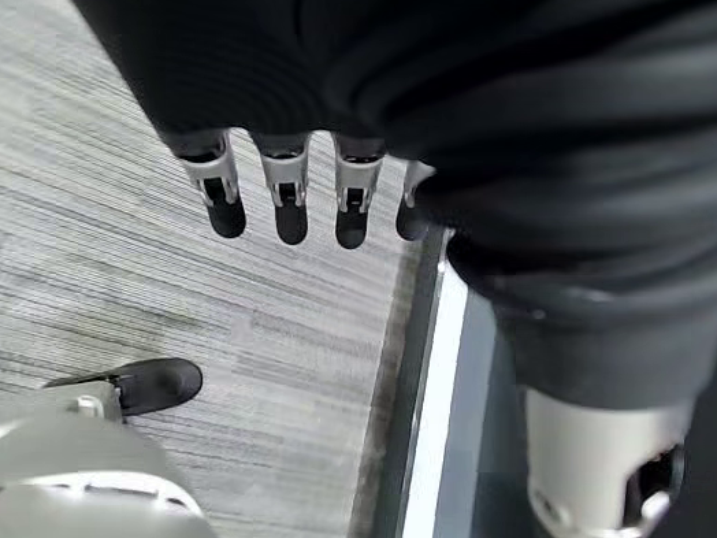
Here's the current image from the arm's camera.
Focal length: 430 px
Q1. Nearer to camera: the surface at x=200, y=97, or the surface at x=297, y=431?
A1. The surface at x=200, y=97

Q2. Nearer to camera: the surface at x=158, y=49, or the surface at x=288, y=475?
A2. The surface at x=158, y=49

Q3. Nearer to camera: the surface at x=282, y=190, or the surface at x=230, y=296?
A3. The surface at x=282, y=190

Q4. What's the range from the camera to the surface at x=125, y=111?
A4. 61.5 centimeters

